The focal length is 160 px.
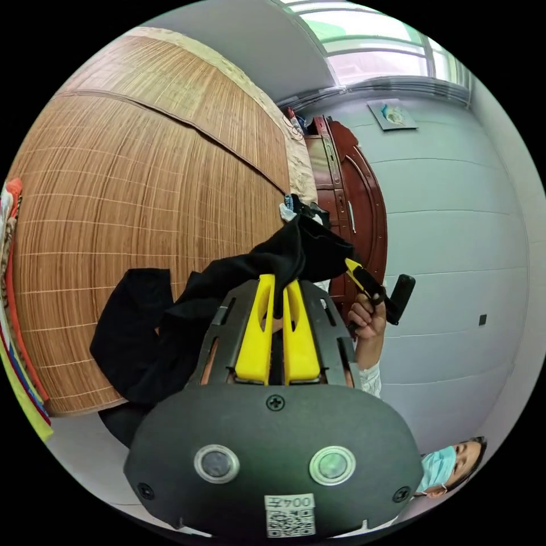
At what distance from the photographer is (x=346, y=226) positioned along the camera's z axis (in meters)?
1.725

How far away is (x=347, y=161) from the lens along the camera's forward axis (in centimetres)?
183.0

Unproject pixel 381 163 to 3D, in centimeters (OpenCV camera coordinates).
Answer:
(161.2, -173.7, 176.1)

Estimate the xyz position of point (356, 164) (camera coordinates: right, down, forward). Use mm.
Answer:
(1154, -1615, 1797)

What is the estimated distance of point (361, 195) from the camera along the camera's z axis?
1.770m

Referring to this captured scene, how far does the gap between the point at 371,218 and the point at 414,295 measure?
117.6 centimetres

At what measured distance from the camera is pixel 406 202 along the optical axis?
1660 millimetres

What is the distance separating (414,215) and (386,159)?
0.984 m

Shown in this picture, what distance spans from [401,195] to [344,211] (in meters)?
1.035

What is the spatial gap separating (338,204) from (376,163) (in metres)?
1.171

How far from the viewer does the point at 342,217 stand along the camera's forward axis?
1.739 m

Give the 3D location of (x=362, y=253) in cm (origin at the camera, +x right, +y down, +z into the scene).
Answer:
(98.7, -26.7, 169.1)

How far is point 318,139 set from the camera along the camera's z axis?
184.1cm

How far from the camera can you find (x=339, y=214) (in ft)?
5.734

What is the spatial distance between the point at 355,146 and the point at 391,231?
145.0cm

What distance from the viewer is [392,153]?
1.644 metres

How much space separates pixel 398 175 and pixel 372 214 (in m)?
0.928

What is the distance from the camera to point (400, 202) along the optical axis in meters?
1.714
